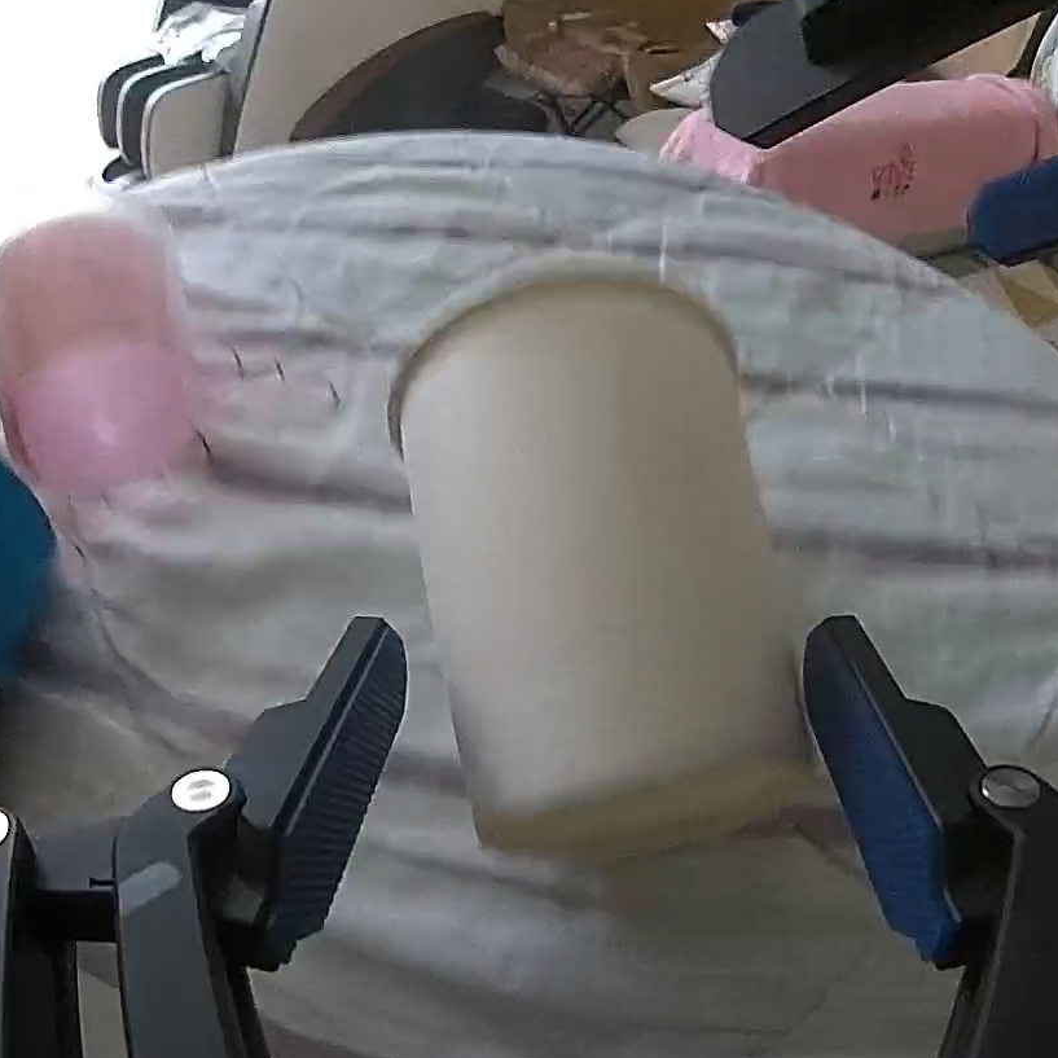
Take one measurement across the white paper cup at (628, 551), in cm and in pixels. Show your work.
Real span ≈ 5.5 cm
Edges: (427, 595), (764, 523)
Apparent span = sqrt((764 - 427)^2 + (595 - 523)^2) = 345 px
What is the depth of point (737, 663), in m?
0.108
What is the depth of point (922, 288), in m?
0.272
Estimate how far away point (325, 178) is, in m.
0.321
